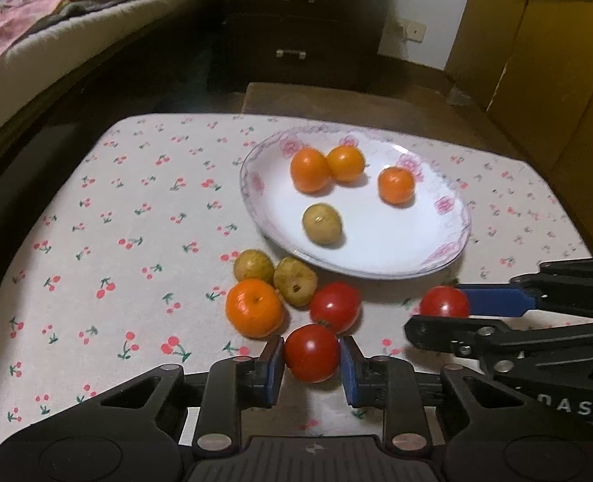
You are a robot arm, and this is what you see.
<question>How distant is point column 557, row 60 from point column 464, row 170 (cm)?</question>
<answer>76.1</answer>
<question>which one is more distant point column 383, row 38 or point column 557, row 60</question>
<answer>point column 383, row 38</answer>
<question>Length of the straight line joining point column 503, row 250 and point column 314, row 266 (cm)?</question>
<answer>18.8</answer>
<question>Straight-line distance, point column 383, row 38 to point column 213, row 140 (cm)?</question>
<answer>126.6</answer>
